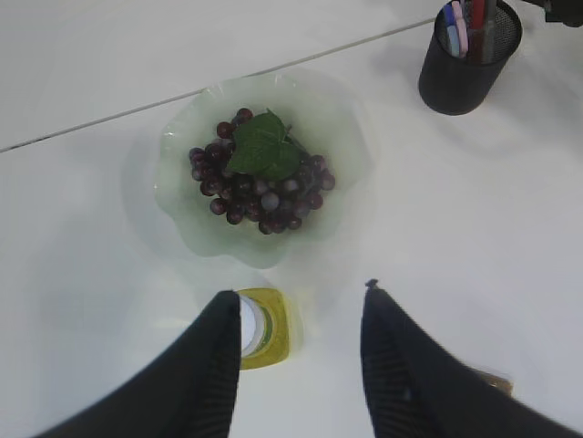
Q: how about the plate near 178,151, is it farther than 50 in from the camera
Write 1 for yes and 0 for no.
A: 0
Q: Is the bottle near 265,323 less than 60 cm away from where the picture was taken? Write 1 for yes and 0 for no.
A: 1
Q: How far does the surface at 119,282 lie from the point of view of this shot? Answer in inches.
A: 20.2 in
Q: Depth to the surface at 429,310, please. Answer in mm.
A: 468 mm
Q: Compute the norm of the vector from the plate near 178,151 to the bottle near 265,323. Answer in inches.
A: 10.8 in
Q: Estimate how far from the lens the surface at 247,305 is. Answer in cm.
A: 28.8 cm
